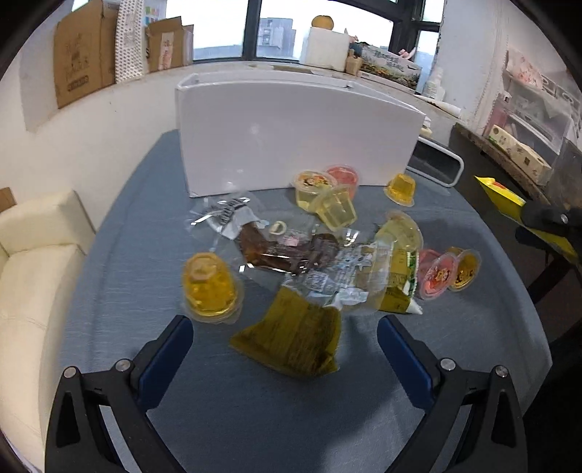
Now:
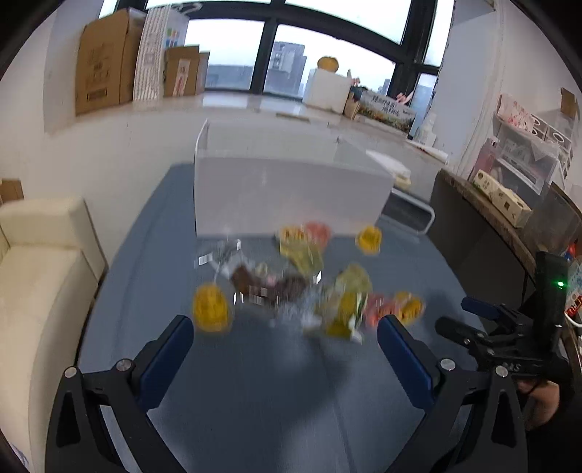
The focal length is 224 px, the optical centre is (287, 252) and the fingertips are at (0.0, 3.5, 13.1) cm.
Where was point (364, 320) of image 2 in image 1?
[418, 286]
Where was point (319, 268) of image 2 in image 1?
[352, 221]
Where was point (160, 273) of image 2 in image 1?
[144, 244]
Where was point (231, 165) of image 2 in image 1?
[227, 95]
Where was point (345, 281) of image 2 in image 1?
[390, 235]
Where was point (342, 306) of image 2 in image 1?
[392, 268]
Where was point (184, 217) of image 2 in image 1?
[174, 181]
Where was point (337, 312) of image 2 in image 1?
[386, 275]
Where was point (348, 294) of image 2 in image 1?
[397, 252]
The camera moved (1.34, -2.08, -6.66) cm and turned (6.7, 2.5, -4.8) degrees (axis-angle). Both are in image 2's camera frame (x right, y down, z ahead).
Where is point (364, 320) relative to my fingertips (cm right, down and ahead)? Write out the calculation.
Same point in image 1: (418, 286)
Lens distortion: too large to triangulate
Depth by eye ~ 22.7 cm
Right of the camera ~ 8.5 cm
Down from the camera ~ 7.5 cm
From the fingertips = (right, down, depth) - fingertips = (8.5, 7.5, 22.7) - (0.0, 3.5, 13.1) = (8.5, 4.0, 9.6) cm
Between the fingers? no
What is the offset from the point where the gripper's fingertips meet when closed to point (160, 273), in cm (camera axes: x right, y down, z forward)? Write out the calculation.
Same point in image 1: (144, 244)
Lens distortion: too large to triangulate
Depth by eye ~ 23.2 cm
Right of the camera ~ -14.8 cm
Down from the camera ~ 2.5 cm
From the fingertips = (right, down, depth) - fingertips = (-14.8, 2.5, 23.2) - (0.0, 3.5, 13.1) = (-14.8, -1.0, 10.1) cm
Between the fingers? no
